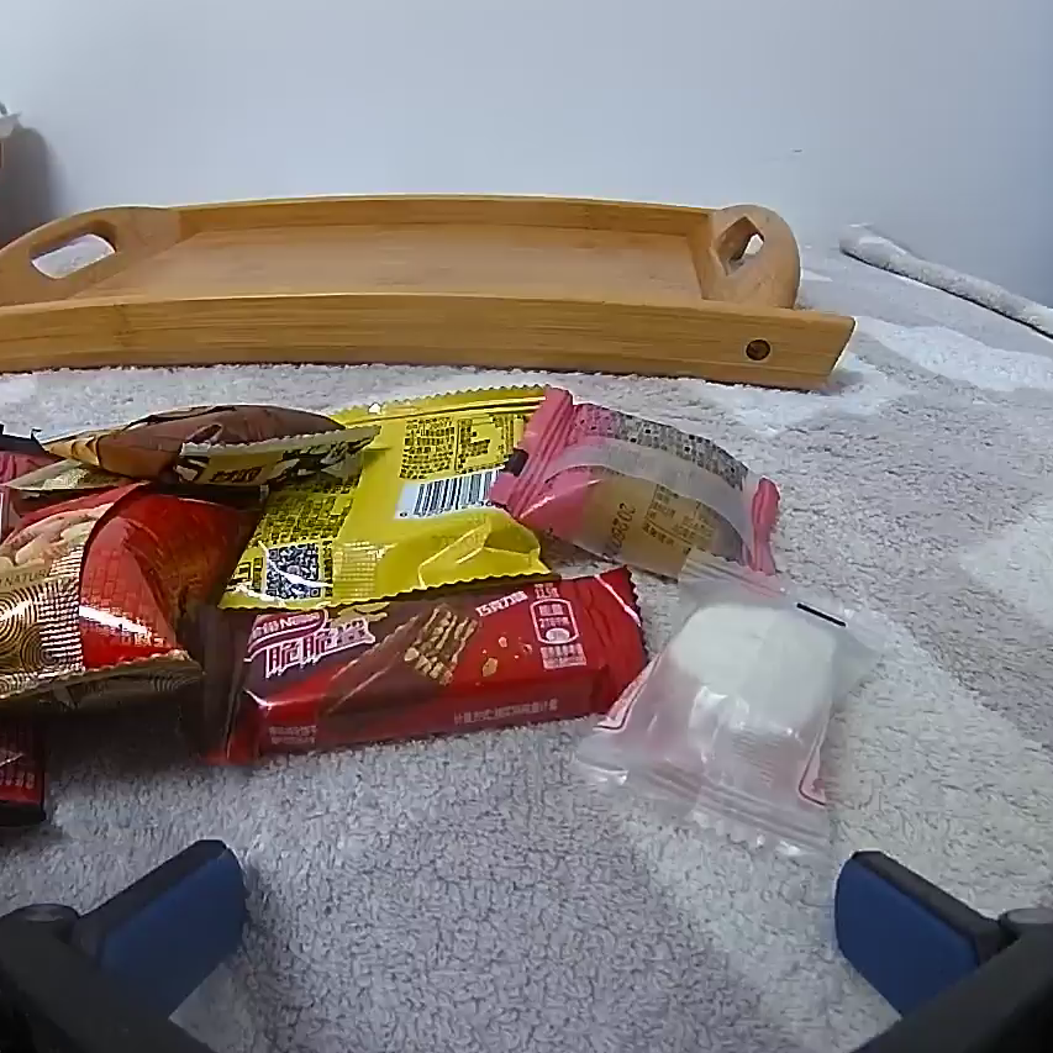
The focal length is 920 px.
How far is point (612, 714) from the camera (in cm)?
16.6
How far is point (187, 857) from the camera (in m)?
0.128
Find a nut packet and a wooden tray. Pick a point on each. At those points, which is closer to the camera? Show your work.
Nut packet: pixel (615, 484), depth: about 19.9 cm
Wooden tray: pixel (698, 311), depth: about 28.0 cm
Compare the depths: 19.9 < 28.0
Closer to the camera: nut packet
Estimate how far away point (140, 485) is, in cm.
18.7
